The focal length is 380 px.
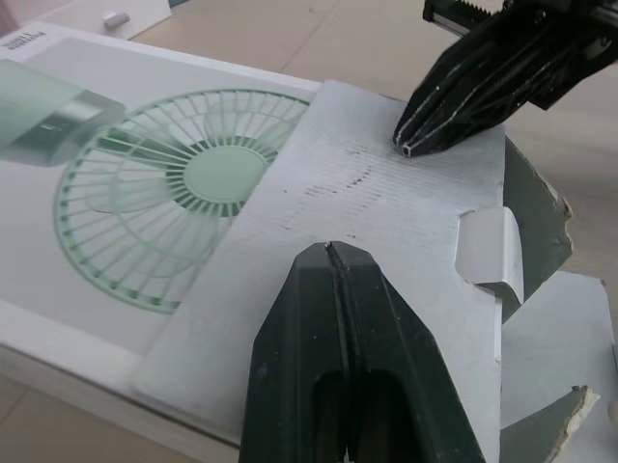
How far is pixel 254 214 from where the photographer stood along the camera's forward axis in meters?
0.12

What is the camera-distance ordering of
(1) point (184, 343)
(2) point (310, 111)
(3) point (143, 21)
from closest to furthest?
(1) point (184, 343), (2) point (310, 111), (3) point (143, 21)

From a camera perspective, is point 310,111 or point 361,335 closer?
point 361,335

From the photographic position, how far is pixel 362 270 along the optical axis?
81 millimetres

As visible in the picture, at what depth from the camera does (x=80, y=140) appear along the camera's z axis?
14.3 centimetres

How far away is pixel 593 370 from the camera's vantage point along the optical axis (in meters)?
0.17

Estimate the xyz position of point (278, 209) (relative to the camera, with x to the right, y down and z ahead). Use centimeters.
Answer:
(-1.0, -0.7, 12.5)

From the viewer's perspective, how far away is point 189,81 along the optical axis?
0.566ft

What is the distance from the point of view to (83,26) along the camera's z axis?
334 millimetres

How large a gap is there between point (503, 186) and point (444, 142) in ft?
0.09

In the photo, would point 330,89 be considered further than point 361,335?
Yes

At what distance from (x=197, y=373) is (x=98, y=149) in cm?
9.7

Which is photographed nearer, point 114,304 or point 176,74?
point 114,304

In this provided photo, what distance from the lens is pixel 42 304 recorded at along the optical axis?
0.10 metres

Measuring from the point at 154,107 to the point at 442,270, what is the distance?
0.13m

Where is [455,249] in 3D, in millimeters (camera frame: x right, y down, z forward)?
(45, 6, 118)

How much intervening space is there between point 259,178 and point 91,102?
8.6 cm

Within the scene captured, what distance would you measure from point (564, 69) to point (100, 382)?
0.19 meters

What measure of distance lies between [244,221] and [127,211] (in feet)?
0.12

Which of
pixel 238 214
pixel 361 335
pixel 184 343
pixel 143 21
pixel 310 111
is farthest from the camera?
pixel 143 21

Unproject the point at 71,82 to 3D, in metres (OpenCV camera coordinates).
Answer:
(-0.107, -0.067, 0.169)

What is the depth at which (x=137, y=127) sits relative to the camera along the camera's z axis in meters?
0.15

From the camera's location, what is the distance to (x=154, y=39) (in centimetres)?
39.9
